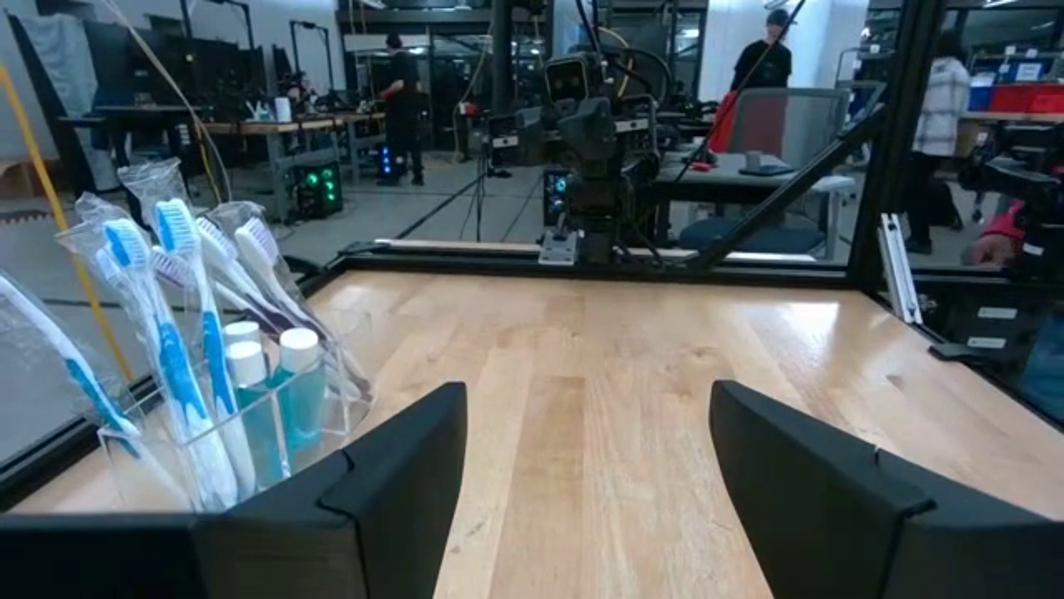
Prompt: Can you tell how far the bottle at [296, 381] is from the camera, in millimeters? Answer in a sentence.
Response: The bottle at [296, 381] lies at roughly 339 millimeters from the camera.

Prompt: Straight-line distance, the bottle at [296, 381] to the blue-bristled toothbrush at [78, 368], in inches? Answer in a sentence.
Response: The blue-bristled toothbrush at [78, 368] lies at a distance from the bottle at [296, 381] of about 4.3 inches.

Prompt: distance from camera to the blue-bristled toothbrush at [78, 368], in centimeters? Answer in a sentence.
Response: The z-distance from the camera to the blue-bristled toothbrush at [78, 368] is 25.6 centimeters.

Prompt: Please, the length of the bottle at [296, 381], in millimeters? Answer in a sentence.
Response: The span of the bottle at [296, 381] along its longest direction is 90 millimeters.

